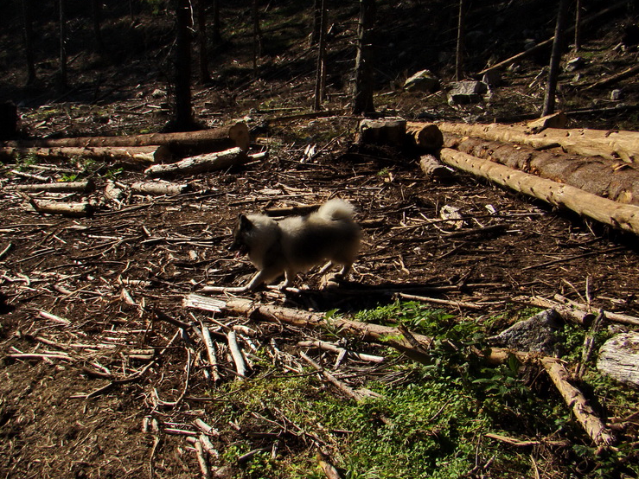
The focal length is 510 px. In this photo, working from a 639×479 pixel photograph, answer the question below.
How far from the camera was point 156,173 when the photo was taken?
501 inches

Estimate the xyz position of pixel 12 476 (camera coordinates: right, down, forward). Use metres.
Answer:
(-2.55, 1.97, 4.18)

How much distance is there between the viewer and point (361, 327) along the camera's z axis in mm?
5400

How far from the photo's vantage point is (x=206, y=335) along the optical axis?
571cm

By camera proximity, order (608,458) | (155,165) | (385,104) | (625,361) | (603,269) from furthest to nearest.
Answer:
1. (385,104)
2. (155,165)
3. (603,269)
4. (625,361)
5. (608,458)

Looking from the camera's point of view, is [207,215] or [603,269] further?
[207,215]

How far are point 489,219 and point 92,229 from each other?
7.07 metres

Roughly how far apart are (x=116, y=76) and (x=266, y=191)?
1071 inches

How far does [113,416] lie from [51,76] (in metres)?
38.3

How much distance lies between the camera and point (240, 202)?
405 inches

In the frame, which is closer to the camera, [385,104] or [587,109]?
[587,109]

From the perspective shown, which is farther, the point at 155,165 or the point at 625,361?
the point at 155,165

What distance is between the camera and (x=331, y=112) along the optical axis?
17182mm

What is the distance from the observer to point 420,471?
147 inches

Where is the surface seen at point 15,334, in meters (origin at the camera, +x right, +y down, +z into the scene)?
(-3.75, 1.17, 6.20)

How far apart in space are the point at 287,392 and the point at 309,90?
20875mm

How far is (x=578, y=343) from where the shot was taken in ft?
16.0

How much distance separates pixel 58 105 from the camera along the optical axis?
94.6 ft

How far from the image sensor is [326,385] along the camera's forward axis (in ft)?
15.8

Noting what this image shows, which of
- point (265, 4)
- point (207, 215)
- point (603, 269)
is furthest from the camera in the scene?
point (265, 4)

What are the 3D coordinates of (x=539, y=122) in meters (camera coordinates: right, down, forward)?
(4.92, -2.62, 11.57)

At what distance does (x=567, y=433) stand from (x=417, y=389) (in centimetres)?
122

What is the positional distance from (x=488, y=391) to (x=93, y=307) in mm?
4976
